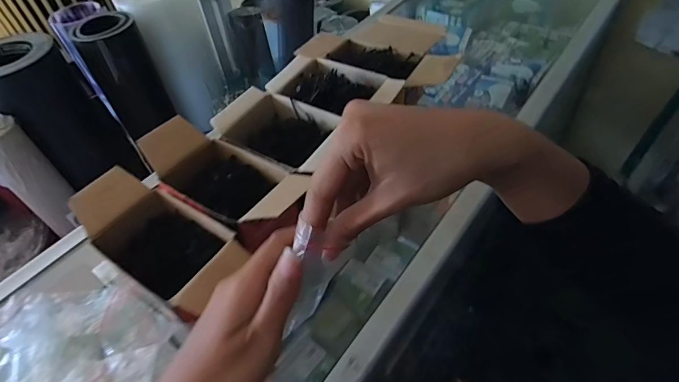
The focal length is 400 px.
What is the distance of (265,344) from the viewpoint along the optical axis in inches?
8.10

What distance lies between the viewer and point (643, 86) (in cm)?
96.4

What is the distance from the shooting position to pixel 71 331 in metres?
0.393

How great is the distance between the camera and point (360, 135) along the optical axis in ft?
0.653

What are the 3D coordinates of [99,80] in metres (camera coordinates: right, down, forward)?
(-0.689, -0.318, 1.146)

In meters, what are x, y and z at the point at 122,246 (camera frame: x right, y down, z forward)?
(-0.221, 0.057, 0.405)

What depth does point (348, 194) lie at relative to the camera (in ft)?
0.824

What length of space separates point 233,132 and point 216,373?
334mm

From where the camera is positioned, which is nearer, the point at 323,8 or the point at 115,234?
the point at 115,234

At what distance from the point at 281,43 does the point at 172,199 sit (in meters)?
0.523

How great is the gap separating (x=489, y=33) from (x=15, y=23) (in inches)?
80.21

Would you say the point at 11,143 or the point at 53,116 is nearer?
the point at 11,143

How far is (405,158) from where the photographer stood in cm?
20.0

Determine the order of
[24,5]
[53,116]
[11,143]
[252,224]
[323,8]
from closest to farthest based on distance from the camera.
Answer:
[252,224]
[11,143]
[53,116]
[323,8]
[24,5]

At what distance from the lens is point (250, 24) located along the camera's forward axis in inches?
39.48

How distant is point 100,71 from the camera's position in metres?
1.127

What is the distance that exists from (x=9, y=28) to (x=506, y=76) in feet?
6.940

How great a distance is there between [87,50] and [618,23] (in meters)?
1.313

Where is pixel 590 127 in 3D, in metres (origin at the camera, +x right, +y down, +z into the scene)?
(0.644, -0.162, 1.026)

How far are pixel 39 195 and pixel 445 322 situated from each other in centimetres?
107.8

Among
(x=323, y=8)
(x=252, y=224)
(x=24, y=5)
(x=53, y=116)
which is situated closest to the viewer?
(x=252, y=224)

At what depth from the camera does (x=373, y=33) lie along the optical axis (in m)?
0.676

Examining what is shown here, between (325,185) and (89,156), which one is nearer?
(325,185)
